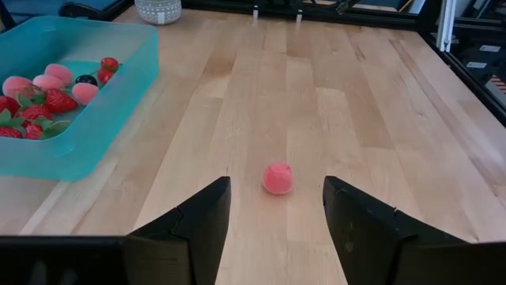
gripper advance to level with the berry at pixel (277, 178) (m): 0.134
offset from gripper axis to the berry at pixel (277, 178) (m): 0.011 to the right, then 0.063 down
